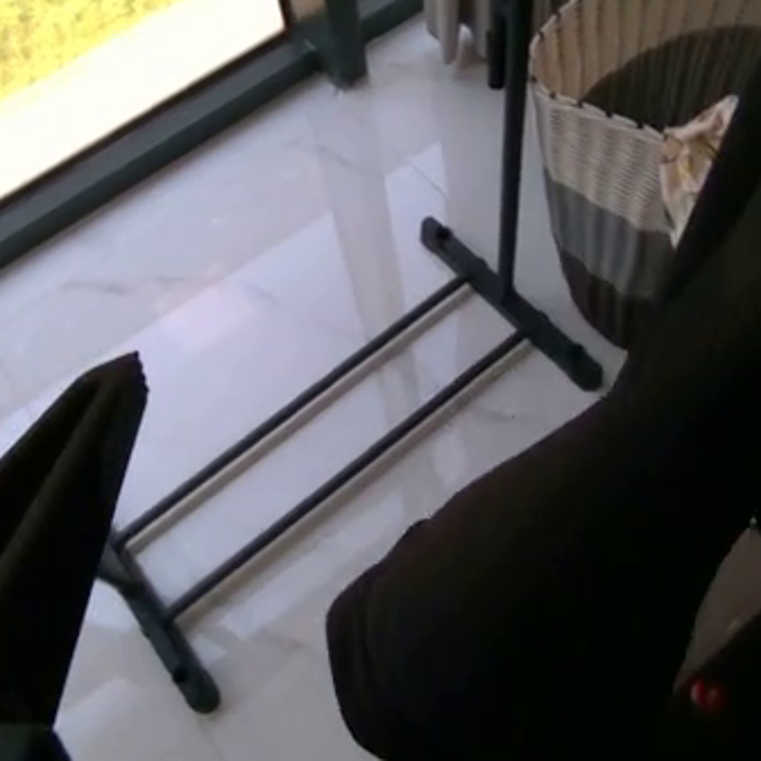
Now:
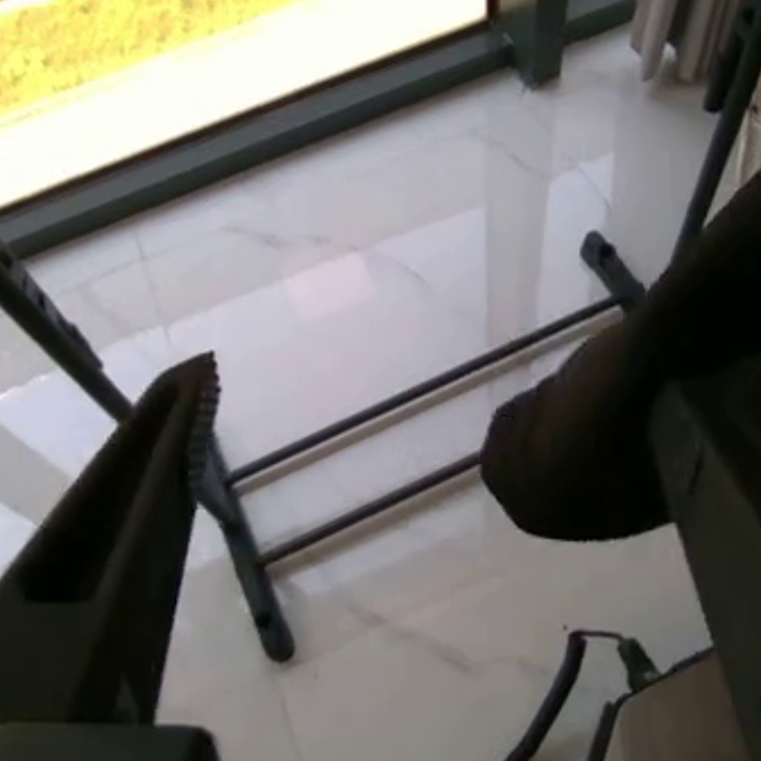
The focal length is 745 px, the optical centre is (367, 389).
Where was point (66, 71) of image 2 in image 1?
out of view
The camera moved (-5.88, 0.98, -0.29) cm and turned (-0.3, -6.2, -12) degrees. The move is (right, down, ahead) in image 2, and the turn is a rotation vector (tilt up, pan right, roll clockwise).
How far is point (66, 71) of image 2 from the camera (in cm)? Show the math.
Match in image 1: out of view, so can't triangulate
Estimated depth: about 203.2 cm
